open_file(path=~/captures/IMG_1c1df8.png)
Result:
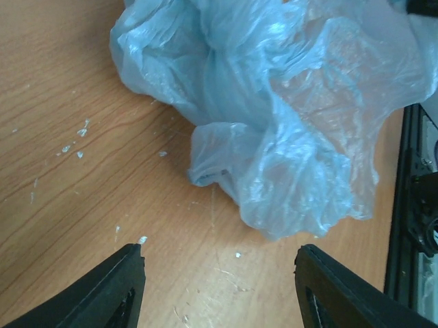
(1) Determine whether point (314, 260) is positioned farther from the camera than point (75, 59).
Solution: No
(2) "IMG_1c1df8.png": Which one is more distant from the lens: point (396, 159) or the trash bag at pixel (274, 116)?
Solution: Point (396, 159)
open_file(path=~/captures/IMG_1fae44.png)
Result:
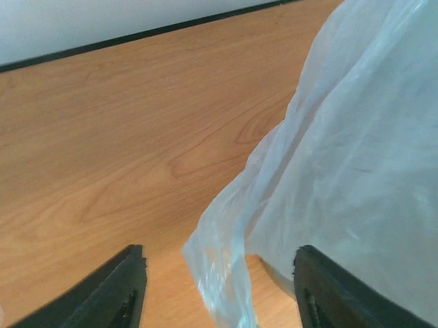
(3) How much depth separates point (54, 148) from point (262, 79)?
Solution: 9.4 centimetres
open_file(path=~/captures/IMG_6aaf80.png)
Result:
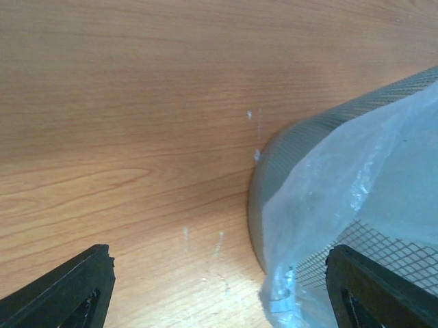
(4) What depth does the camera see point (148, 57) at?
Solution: 20.9 centimetres
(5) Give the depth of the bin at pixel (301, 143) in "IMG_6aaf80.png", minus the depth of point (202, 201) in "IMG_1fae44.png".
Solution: -9.3 centimetres
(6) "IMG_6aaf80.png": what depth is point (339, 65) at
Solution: 31.2 centimetres
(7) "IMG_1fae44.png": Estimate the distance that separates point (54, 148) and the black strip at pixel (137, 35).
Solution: 21.4 centimetres
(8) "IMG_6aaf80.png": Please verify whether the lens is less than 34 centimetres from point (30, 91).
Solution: Yes
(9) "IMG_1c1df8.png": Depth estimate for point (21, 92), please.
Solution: 17.2 centimetres
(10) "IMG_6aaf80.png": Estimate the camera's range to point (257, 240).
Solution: 23.0 centimetres
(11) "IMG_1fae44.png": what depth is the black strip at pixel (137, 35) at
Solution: 39.9 centimetres
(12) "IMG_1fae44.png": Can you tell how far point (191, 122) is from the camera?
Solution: 34.1 centimetres
